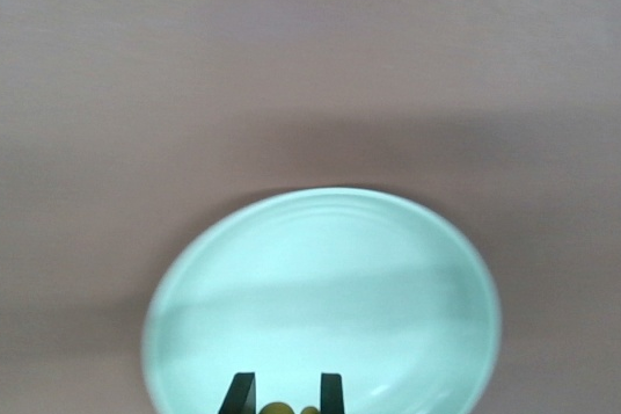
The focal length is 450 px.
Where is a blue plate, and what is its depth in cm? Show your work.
Location: (356, 284)
Opposite edges: (153, 299), (499, 327)
Span in pixels = √((499 − 153)² + (327 − 299)²) = 347 px
Actual span ≈ 19.3 cm
Depth = focal length × actual span / span in pixels = 450 × 19.3 / 347 = 25.0 cm
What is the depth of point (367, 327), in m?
0.275
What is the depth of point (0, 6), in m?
0.201
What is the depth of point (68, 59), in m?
0.211
